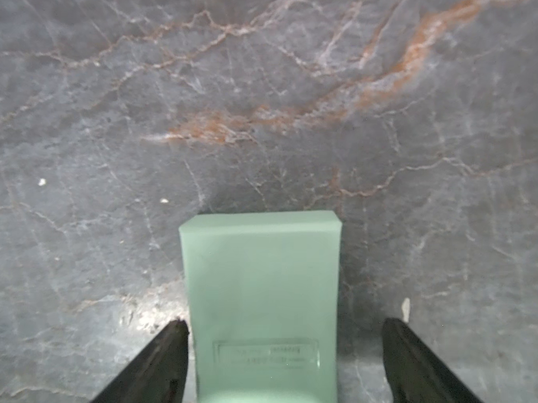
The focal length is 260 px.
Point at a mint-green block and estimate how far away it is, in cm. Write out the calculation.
Position in the image: (261, 261)
Edge pixels: (190, 315), (336, 315)
Size in the image = 336 - 190 = 146 px
True size ≈ 4.7 cm
Distance from the camera = focal length · true size / size in the image = 260 · 4.7 / 146 = 8.4 cm
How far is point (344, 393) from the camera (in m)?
0.104
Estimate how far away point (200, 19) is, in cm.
9.1
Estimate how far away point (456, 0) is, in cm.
8.7
